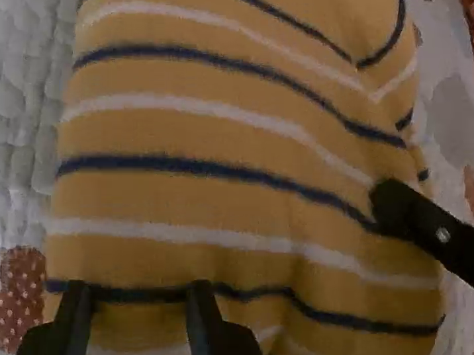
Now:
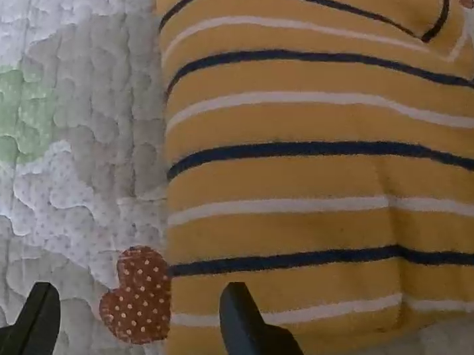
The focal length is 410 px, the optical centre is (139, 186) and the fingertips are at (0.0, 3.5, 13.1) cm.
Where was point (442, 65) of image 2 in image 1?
[369, 108]
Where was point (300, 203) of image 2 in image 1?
[192, 232]
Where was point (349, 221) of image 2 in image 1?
[244, 261]
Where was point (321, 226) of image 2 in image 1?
[212, 262]
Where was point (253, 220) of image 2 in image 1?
[140, 244]
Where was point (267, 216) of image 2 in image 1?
[155, 242]
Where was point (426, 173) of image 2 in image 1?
[331, 224]
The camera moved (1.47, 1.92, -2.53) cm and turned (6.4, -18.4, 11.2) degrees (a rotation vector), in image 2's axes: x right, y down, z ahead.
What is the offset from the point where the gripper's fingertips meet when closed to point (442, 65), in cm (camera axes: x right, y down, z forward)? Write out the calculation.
In image 1: (369, 108)
Lens distortion: too large to triangulate
Estimated depth ~ 15.4 cm
Right of the camera ~ 14.9 cm
Down from the camera ~ -6.0 cm
From the fingertips = (right, down, depth) - fingertips = (14.9, -6.0, 15.4) - (0.0, 3.5, 13.1) = (14.9, -9.5, 2.3) cm
Between the fingers? no
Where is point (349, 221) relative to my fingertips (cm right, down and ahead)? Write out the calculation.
In image 1: (244, 261)
Lens distortion: too large to triangulate
Estimated depth ~ 14.0 cm
Right of the camera ~ 7.9 cm
Down from the camera ~ 1.3 cm
From the fingertips = (right, down, depth) - fingertips = (7.9, 1.3, 14.0) - (0.0, 3.5, 13.1) = (7.9, -2.2, 0.9) cm
Between the fingers? no
